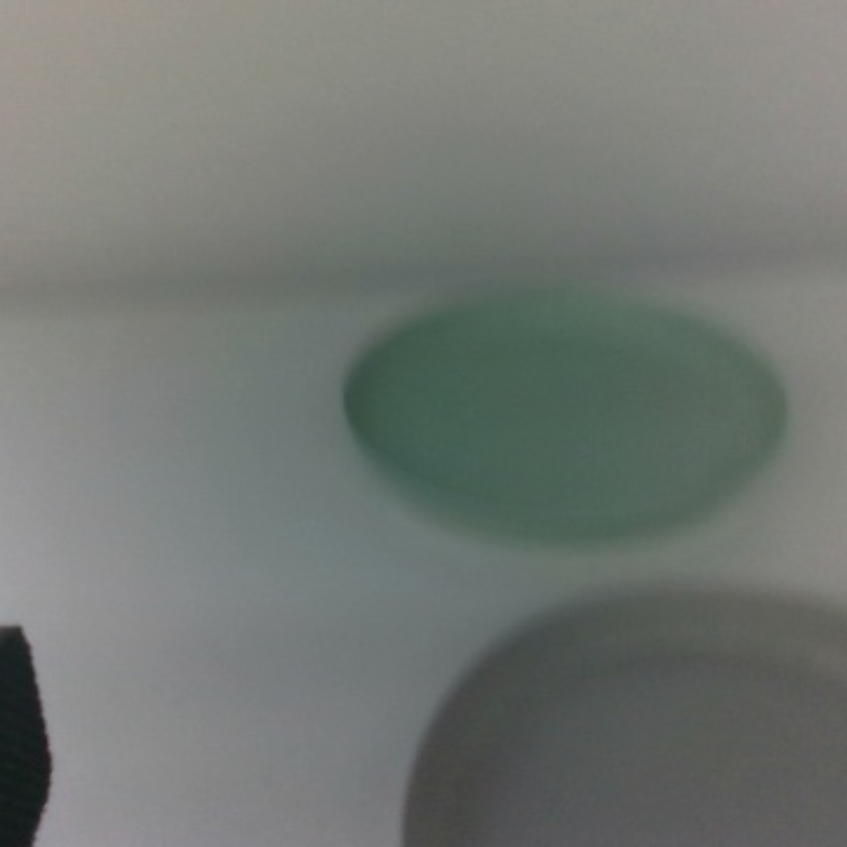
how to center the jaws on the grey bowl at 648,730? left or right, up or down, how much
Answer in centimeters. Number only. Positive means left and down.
-6.8, 13.0
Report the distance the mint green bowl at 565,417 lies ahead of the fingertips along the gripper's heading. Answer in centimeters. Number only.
32.5
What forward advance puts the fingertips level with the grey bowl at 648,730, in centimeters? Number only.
16.8
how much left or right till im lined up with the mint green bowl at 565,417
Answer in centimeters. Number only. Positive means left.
-6.3
